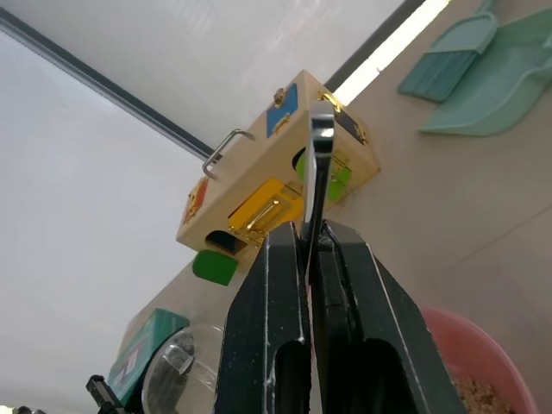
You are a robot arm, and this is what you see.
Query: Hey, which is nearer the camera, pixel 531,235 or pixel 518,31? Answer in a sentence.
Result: Pixel 531,235 sits closer.
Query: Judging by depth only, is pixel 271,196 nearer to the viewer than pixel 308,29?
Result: yes
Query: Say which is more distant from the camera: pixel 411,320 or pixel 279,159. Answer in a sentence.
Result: Pixel 279,159 is further.
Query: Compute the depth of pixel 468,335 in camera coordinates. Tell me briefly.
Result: Looks like 21.1 cm.
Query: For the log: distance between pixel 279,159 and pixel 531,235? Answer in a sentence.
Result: It comes to 27.4 cm.
